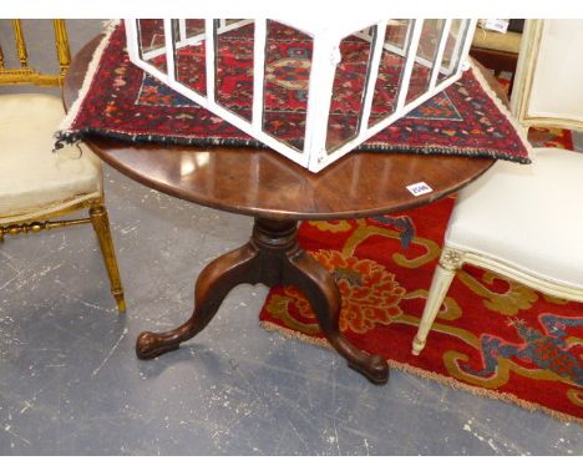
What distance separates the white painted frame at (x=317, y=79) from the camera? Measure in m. 1.559m.
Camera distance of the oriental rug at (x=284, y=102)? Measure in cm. 182.1cm.
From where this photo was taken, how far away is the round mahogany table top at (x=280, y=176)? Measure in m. 1.707m.
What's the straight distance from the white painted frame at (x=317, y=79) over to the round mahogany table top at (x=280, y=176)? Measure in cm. 23.2cm.
